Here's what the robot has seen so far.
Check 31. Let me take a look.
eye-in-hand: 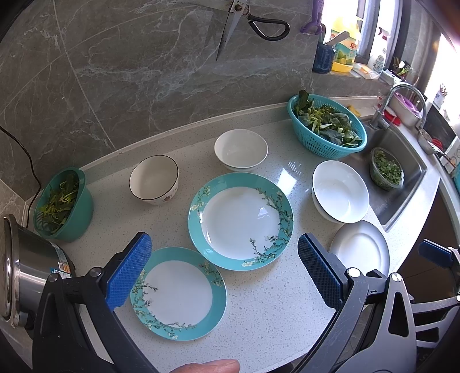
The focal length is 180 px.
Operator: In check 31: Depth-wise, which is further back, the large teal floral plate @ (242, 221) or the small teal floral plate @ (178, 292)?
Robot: I think the large teal floral plate.
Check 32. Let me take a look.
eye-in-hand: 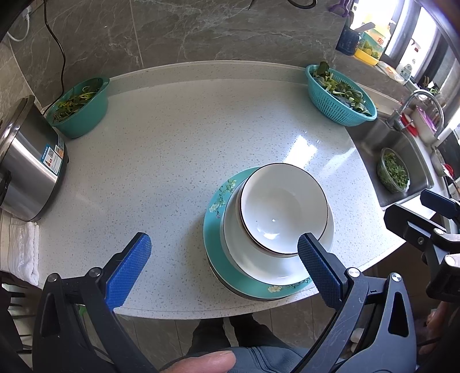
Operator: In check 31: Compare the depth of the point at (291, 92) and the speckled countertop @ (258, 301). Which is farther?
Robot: I think the point at (291, 92).
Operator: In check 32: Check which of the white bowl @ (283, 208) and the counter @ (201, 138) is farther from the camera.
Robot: the counter
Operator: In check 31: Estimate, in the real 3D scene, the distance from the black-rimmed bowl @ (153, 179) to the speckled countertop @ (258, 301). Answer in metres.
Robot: 0.37 m
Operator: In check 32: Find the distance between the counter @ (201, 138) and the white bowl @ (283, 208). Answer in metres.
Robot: 0.24 m
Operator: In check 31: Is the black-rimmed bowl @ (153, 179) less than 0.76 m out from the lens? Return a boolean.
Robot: True
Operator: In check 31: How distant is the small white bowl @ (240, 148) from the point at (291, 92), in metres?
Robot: 0.26 m or so.
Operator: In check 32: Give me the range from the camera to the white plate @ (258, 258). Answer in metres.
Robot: 0.20 m or so.
